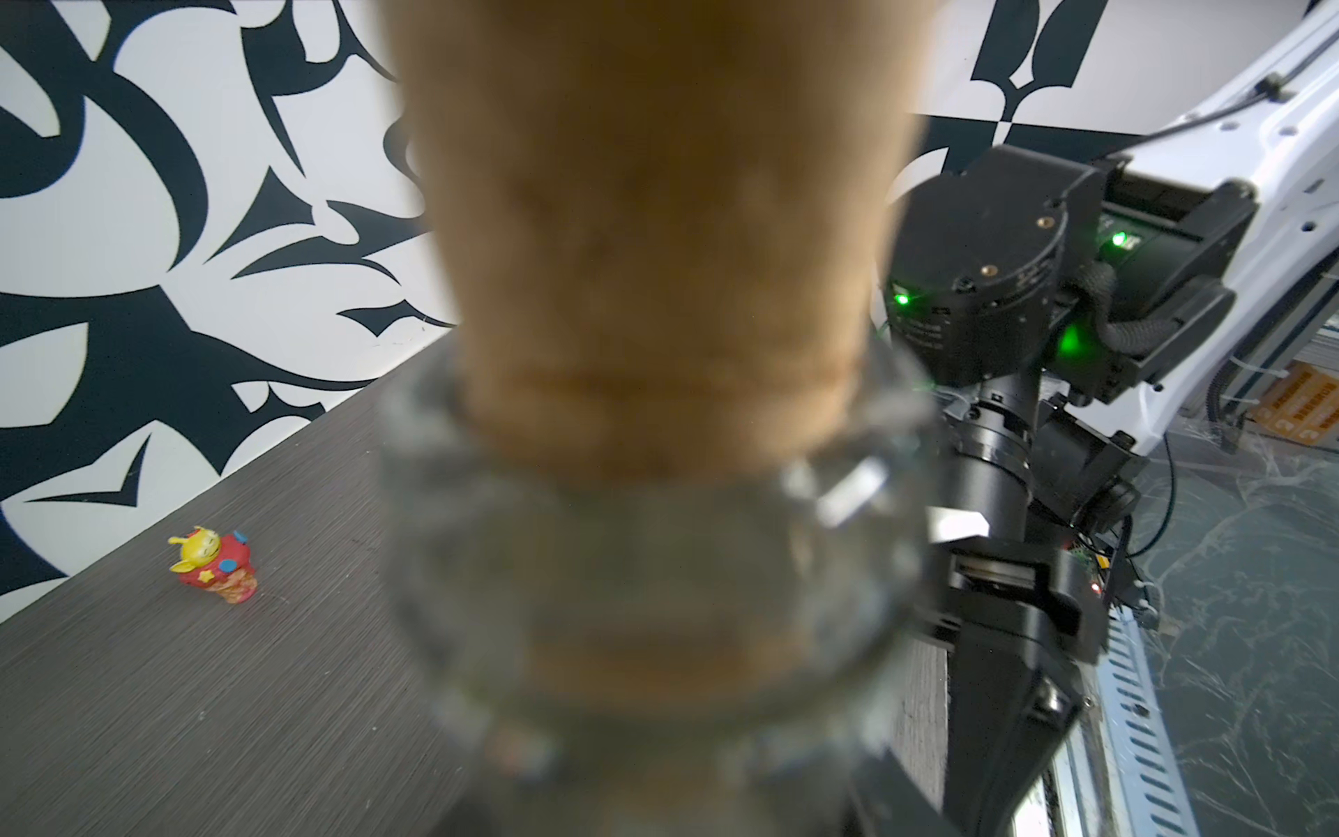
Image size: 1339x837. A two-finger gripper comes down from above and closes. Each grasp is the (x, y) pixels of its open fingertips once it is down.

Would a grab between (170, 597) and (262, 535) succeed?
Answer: Yes

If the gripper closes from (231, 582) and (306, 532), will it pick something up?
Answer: No

